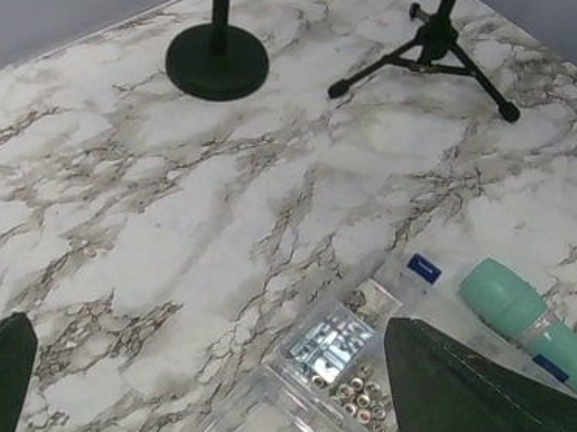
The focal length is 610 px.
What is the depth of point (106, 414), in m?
0.444
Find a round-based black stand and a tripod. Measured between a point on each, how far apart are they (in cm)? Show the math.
Round-based black stand: at (212, 76), depth ≈ 62.4 cm
Tripod: at (437, 38), depth ≈ 61.3 cm
Gap in the image plane ≈ 23.2 cm
Depth gap = 62.4 − 61.3 = 1.1 cm
Total distance = √(gap in the image plane² + depth gap²) = √(23.2² + 1.1²) = 23.2 cm
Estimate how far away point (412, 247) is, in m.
0.546
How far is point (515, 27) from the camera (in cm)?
73.7
